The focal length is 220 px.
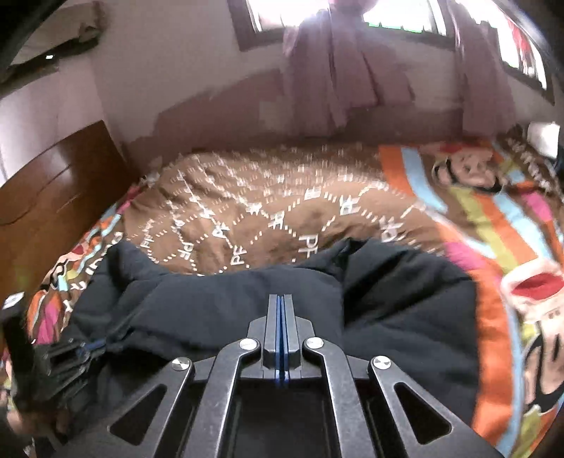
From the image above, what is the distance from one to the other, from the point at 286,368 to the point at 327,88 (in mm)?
772

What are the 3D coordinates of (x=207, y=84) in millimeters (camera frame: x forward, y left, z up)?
(695, 303, 682)

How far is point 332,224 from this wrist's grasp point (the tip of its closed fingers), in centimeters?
17.2

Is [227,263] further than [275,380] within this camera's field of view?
Yes

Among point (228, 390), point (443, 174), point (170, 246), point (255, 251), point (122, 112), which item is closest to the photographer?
point (228, 390)

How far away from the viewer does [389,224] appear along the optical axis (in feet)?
0.773

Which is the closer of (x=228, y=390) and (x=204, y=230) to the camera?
(x=228, y=390)

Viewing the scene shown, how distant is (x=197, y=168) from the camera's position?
61.6cm

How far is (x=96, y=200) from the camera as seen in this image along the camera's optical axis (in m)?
0.780

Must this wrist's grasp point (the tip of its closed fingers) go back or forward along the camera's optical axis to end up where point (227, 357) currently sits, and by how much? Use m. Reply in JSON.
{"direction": "back", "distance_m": 0.059}

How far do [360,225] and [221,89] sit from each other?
0.842m

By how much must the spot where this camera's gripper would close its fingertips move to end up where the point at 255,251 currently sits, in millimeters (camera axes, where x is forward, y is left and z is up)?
(174, 35, 28)

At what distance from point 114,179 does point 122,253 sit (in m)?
1.003

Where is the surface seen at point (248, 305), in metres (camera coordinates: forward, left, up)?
(0.151, 0.022, -0.043)

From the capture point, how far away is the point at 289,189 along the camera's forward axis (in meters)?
0.416

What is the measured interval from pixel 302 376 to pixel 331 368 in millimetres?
11

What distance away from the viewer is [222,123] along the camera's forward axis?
32.17 inches

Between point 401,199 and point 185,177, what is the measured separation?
22.83 inches

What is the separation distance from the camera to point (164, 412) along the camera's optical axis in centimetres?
4.2

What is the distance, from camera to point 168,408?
0.044 metres

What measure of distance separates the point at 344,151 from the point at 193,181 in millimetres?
456

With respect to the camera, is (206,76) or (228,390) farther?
(206,76)

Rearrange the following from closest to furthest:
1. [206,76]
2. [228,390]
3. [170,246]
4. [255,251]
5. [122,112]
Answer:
[228,390] → [255,251] → [170,246] → [206,76] → [122,112]

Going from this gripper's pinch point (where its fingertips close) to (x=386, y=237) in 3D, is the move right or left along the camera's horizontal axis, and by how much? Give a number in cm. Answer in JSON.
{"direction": "right", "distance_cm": 12.4}

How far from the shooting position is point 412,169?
500mm

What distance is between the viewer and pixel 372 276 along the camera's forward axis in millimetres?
169

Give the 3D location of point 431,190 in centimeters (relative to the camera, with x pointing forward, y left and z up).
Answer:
(44.5, -39.4, 14.4)
